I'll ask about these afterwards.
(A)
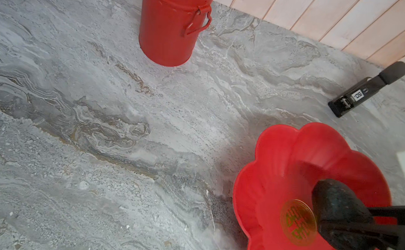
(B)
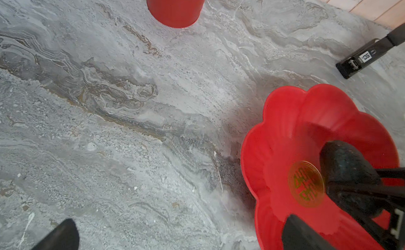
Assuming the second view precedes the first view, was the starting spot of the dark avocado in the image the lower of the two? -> No
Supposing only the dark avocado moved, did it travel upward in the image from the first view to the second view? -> Yes
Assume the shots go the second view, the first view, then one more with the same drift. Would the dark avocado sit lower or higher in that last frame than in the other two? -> Lower
